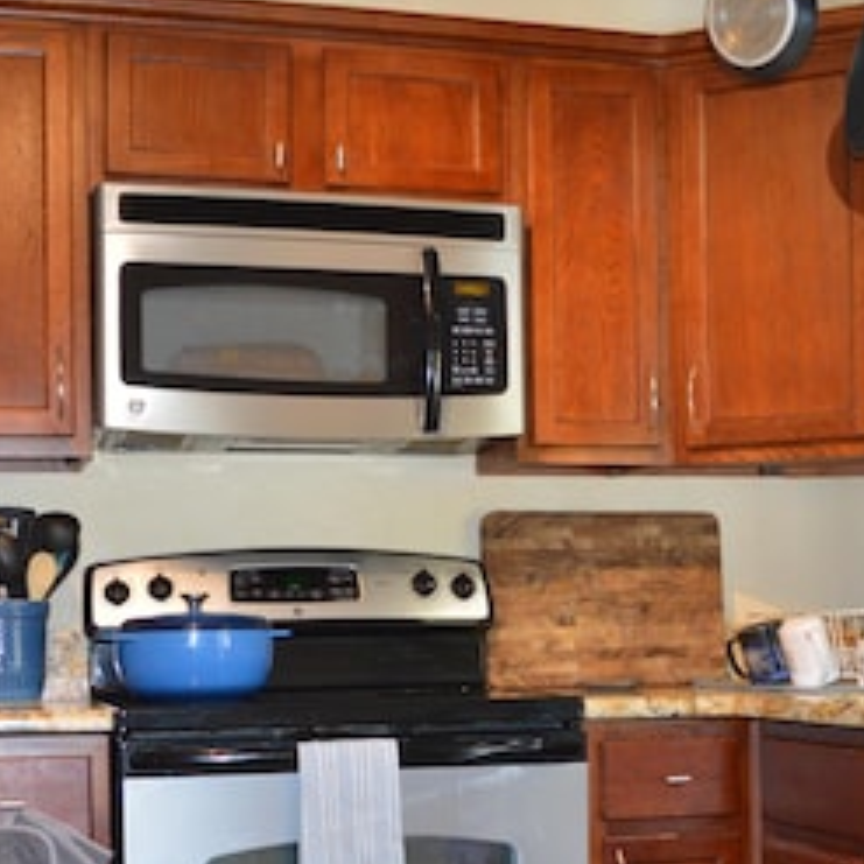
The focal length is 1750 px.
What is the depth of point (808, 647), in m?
3.205
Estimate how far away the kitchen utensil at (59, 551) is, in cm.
323.1
